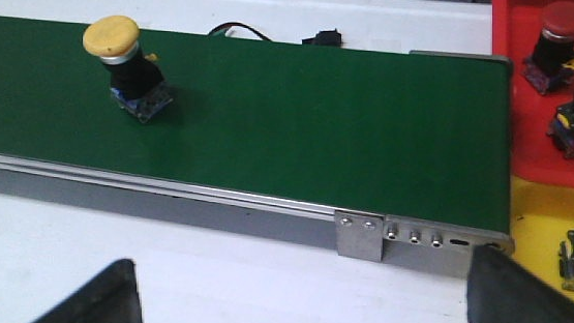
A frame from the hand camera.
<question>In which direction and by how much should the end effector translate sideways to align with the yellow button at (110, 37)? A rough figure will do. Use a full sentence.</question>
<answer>The left-right offset of the yellow button at (110, 37) with respect to the end effector is 13 centimetres to the left.</answer>
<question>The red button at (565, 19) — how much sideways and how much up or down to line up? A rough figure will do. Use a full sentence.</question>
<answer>To point right at the red button at (565, 19), I need to shift 20 centimetres to the right and 3 centimetres up.</answer>
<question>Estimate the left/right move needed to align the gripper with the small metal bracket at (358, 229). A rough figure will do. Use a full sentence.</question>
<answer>The left/right gap between the gripper fingers and the small metal bracket at (358, 229) measures 4 centimetres to the right.</answer>
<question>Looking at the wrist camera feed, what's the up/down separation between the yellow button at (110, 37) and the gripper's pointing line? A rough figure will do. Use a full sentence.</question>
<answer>In the wrist view, the vertical jog that puts the tool tip in line with the yellow button at (110, 37) is 2 centimetres up.</answer>
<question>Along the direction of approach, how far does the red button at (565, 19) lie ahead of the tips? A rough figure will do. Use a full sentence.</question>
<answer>Projected onto the approach axis, the distance from the fingertips to the red button at (565, 19) comes to 32 centimetres.</answer>
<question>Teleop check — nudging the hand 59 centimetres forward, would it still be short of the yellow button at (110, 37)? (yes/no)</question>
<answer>no</answer>
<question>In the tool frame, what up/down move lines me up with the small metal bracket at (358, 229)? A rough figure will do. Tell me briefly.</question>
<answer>Go 10 centimetres down.</answer>
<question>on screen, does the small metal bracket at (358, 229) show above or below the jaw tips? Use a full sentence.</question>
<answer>The small metal bracket at (358, 229) appears above the jaw tips in the frame.</answer>
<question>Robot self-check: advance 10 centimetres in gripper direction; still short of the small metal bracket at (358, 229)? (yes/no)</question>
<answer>yes</answer>
